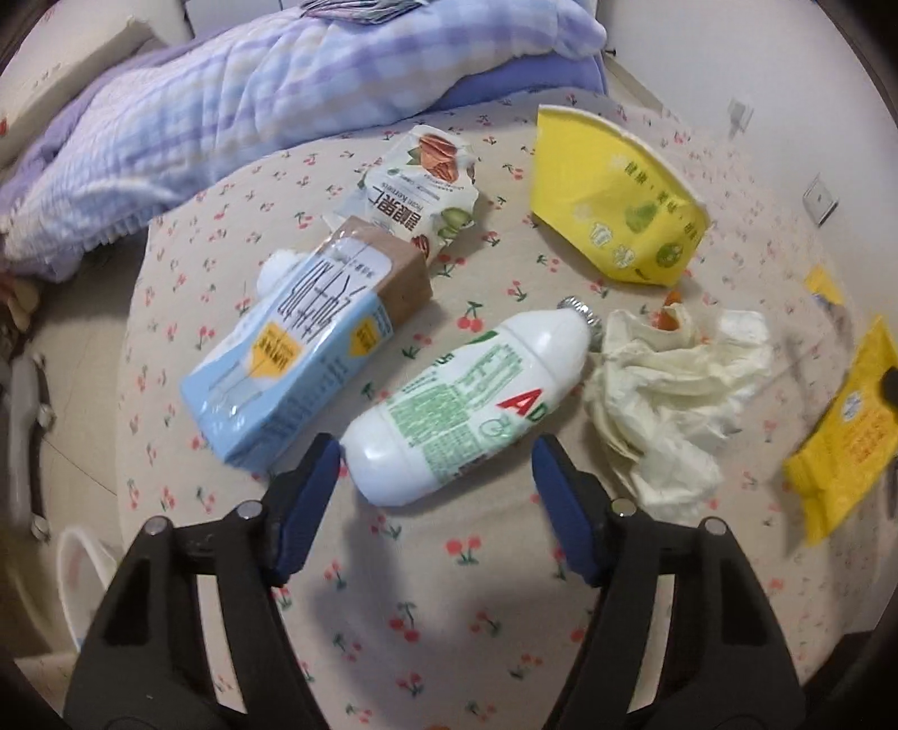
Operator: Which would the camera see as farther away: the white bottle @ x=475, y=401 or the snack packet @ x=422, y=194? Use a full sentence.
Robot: Comparing how far the white bottle @ x=475, y=401 and the snack packet @ x=422, y=194 are from the camera, the farther is the snack packet.
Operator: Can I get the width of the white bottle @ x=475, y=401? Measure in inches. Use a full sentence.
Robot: Side to side, the width of the white bottle @ x=475, y=401 is about 1.7 in.
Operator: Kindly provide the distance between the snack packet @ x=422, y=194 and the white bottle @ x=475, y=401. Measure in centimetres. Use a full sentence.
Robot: distance from the snack packet @ x=422, y=194 to the white bottle @ x=475, y=401 is roughly 11.9 cm
